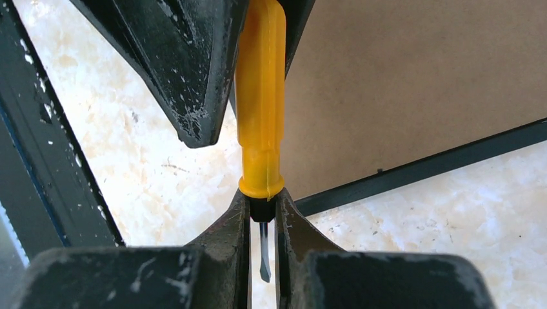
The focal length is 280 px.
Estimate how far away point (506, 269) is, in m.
0.253
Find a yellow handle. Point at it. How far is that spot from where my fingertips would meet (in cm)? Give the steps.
Where the fingertips would meet: pixel (266, 194), depth ~ 14.9 cm
Yellow handle: pixel (260, 58), depth ~ 9.2 cm
Ahead = object depth - fingertip depth = 9.2 - 14.9 = -5.7 cm
Right of the fingertips ~ 0.0 cm
Down from the fingertips ~ -5.3 cm
Total distance = sqrt(ahead**2 + right**2 + down**2) = sqrt((-5.7)**2 + 0.0**2 + (-5.3)**2) = 7.8 cm
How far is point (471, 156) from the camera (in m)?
0.238
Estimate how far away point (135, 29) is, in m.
0.080
